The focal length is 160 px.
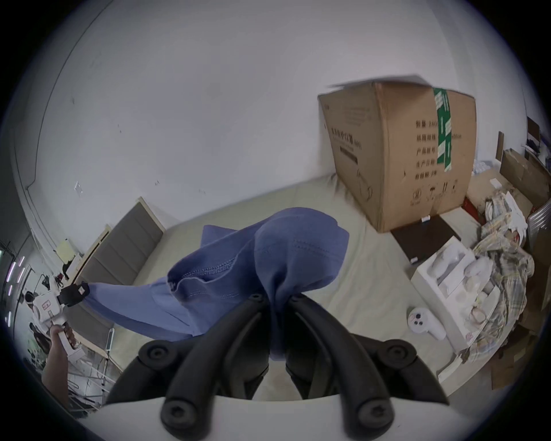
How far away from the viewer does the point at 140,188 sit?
105.1 cm

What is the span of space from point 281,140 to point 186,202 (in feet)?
2.750

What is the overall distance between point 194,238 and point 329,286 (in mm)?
842

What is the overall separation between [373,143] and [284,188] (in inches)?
27.36

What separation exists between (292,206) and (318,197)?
148mm

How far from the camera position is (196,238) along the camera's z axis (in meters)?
0.945

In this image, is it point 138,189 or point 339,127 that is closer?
point 339,127

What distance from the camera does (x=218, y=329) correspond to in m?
0.061

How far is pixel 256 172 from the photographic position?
1.021m

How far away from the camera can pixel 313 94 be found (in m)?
0.722

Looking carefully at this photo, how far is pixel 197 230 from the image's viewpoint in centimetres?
101.4

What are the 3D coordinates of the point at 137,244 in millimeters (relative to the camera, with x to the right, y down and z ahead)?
(-1063, 184, 951)

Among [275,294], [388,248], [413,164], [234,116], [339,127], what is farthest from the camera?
[234,116]

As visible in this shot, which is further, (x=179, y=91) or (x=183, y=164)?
(x=183, y=164)

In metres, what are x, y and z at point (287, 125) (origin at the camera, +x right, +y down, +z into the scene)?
(0.071, -0.554, 0.842)

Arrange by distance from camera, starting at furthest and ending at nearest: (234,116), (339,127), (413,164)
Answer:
(234,116), (339,127), (413,164)

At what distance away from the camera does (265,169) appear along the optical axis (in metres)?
1.011

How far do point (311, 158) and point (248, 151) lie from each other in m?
0.396

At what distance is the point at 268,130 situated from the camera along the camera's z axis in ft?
2.827

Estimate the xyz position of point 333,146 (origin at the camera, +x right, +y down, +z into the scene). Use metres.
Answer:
(0.344, -0.442, 0.873)

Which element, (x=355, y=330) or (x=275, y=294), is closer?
(x=275, y=294)

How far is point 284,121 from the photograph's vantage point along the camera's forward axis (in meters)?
0.829

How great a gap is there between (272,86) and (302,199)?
2.197 ft
